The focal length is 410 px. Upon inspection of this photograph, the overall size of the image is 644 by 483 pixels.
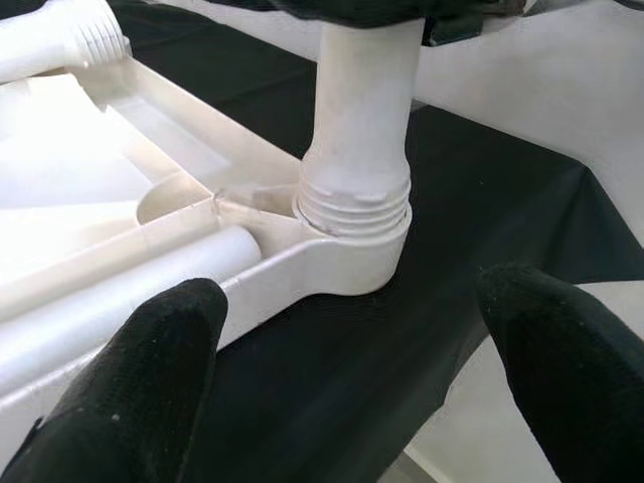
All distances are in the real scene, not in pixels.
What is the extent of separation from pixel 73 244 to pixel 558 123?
365mm

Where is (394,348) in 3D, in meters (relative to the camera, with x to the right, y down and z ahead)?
(0.033, 0.049, 0.192)

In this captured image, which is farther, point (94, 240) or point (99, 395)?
point (94, 240)

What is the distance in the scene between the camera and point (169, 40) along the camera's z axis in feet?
1.61

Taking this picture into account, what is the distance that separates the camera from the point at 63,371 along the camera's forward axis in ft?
0.46

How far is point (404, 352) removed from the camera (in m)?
0.19

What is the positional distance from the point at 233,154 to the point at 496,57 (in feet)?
0.80

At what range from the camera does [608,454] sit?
0.06 meters

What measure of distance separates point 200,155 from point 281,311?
0.510 ft

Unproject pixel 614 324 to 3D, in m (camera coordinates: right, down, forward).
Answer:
(0.049, 0.013, 0.069)

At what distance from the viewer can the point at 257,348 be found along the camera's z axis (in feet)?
0.62

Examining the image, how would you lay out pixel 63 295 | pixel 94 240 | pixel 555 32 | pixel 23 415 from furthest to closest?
pixel 555 32 → pixel 94 240 → pixel 63 295 → pixel 23 415

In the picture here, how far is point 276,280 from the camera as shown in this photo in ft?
0.61

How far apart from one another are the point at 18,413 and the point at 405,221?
162mm

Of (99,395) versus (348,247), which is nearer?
(99,395)

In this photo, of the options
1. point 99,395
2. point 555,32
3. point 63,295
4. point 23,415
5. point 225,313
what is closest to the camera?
point 99,395

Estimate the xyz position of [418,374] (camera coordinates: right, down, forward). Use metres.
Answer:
(0.044, 0.062, 0.195)

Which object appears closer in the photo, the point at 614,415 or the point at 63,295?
the point at 614,415

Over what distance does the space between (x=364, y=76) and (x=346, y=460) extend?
149 mm

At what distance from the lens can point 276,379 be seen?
0.18m

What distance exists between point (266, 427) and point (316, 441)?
0.068ft

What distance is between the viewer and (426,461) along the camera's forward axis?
75.7 centimetres

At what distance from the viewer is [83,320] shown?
0.517 feet
